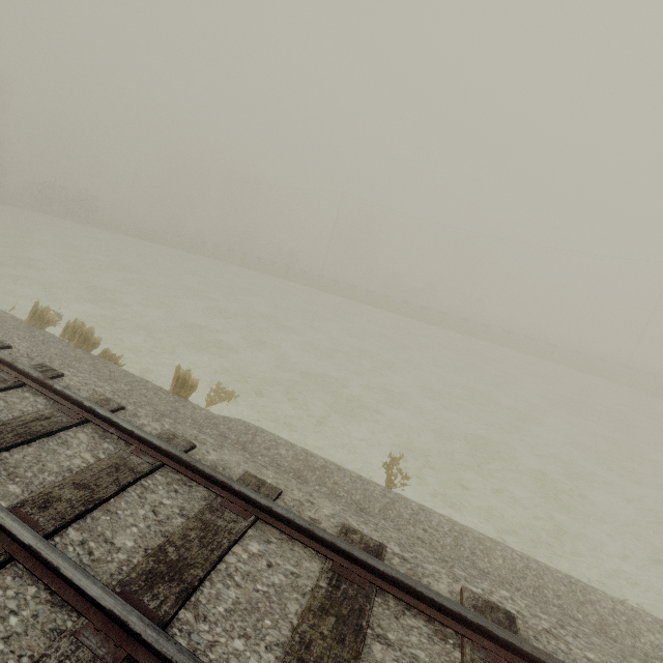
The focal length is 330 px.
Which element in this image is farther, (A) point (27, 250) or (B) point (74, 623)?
(A) point (27, 250)

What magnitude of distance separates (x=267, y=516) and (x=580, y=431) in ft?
47.6

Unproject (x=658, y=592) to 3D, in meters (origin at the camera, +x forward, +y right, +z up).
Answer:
(6.07, 5.98, -4.77)

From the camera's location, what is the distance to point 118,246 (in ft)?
93.9

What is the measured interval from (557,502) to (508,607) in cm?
600

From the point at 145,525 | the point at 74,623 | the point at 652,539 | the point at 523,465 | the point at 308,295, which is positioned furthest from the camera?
the point at 308,295

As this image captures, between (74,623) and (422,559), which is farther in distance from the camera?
(422,559)

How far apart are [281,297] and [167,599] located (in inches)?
925

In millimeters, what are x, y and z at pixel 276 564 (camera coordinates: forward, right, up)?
(3336, -558, -2340)

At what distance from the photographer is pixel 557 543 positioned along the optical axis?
670 cm

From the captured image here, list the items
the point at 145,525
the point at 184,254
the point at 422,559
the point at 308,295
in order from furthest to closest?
the point at 184,254 → the point at 308,295 → the point at 422,559 → the point at 145,525

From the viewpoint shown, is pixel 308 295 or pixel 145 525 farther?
pixel 308 295

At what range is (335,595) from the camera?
10.3ft

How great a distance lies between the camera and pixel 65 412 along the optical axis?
4.58 metres

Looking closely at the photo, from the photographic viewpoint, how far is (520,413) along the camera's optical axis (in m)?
13.7

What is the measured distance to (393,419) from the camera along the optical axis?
10367mm

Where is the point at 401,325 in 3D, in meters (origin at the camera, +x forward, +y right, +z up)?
(27.50, 5.80, 0.47)

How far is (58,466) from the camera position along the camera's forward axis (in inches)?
149

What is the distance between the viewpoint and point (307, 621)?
9.33ft

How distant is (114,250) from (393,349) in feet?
75.8

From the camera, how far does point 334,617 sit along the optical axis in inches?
115

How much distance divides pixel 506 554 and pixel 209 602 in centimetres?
386
